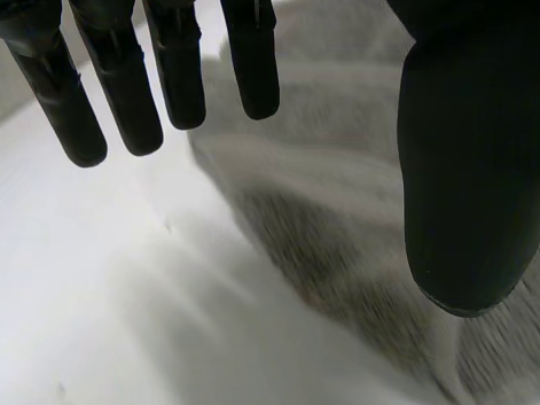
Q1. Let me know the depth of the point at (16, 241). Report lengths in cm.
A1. The point at (16, 241) sits about 38.7 centimeters away.

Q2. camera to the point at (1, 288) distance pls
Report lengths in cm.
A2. 35.0 centimeters from the camera.

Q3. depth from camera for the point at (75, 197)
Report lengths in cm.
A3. Roughly 41.1 centimeters from the viewpoint.

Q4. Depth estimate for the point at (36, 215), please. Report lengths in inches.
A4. 16.0 inches from the camera.

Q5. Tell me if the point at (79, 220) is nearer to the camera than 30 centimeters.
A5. No

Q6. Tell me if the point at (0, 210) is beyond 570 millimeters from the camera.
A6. No

